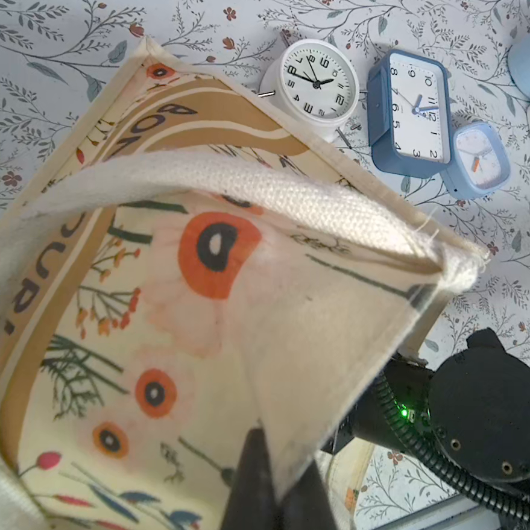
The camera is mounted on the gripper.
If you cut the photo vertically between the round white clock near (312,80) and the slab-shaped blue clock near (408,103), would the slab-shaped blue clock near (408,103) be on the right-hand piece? Yes
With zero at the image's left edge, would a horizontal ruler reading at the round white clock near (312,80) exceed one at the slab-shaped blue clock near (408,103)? No
